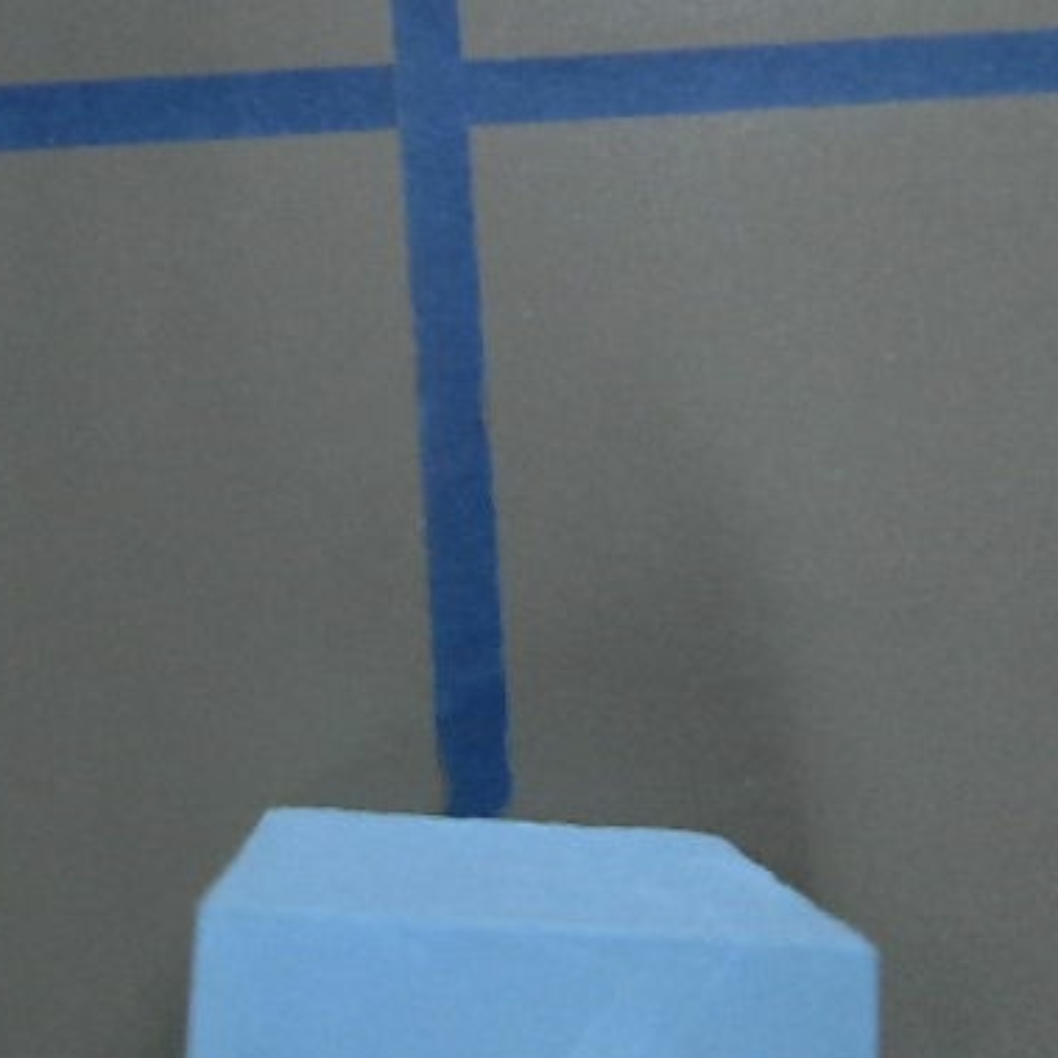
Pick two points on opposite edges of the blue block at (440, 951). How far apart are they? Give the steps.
Actual span ~ 5.9 cm
Endpoints: (196, 951), (872, 951)
Apparent span = 872 - 196 = 676 px
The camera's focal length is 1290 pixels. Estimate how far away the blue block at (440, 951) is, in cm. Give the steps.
Distance = focal length * actual span / apparent span = 1290 * 5.9 / 676 = 11.3 cm
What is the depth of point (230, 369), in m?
0.181
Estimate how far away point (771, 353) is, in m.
0.182
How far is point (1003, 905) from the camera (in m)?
0.170
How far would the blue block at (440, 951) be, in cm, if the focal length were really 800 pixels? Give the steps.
Distance = focal length * actual span / apparent span = 800 * 5.9 / 676 = 7.0 cm
